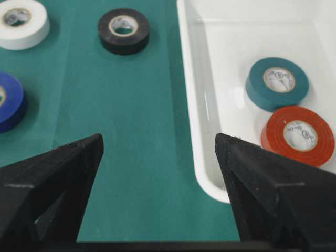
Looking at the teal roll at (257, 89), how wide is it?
That'd be about 7.4 cm.
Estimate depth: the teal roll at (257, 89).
Approximately 39.2 cm.
